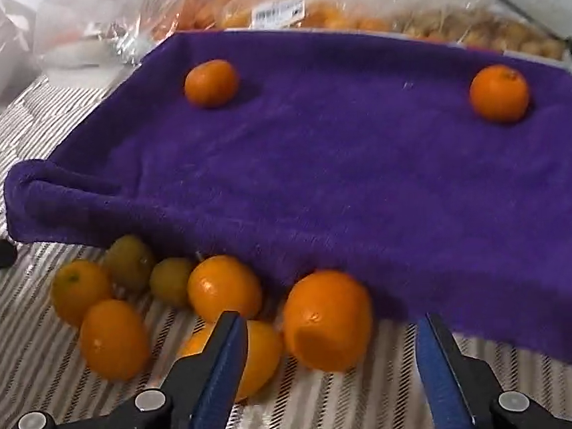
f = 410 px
Operator: Suppose I rotate this shot 90° counterclockwise to make it portrait. Will the orange fruit @ <329, 309> sit lower or higher in the frame than the yellow-green fruit @ <169, 279>? Return JSON.
Robot: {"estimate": "higher"}
Operator: Going to the orange fruit @ <329, 309> after the yellow-green fruit @ <169, 279>, would the gripper head right or left? Return JSON.
Robot: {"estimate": "right"}
